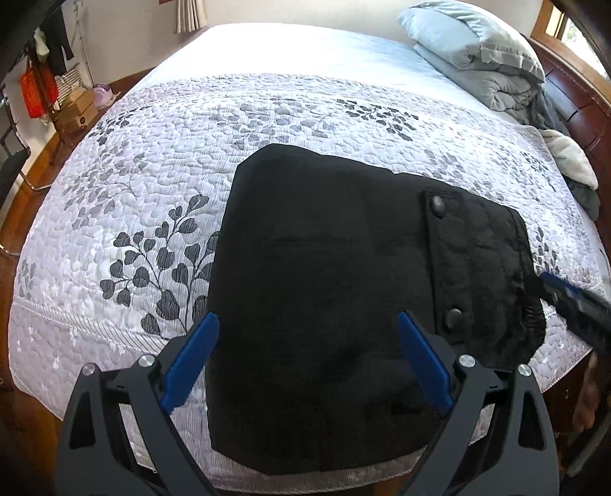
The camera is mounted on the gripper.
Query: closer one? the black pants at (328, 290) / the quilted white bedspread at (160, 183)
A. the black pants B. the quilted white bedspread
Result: A
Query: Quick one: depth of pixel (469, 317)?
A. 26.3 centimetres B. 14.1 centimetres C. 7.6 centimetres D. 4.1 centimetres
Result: B
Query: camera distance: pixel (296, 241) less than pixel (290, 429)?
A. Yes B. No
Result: B
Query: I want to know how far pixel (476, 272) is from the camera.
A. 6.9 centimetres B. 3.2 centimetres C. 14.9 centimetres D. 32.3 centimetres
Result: C
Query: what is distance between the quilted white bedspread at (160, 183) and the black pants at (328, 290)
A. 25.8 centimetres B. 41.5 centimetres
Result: A
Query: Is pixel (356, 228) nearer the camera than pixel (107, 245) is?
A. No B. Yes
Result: B
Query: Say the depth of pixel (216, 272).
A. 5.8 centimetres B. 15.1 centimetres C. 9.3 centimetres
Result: B
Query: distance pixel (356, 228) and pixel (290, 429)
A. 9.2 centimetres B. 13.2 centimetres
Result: B
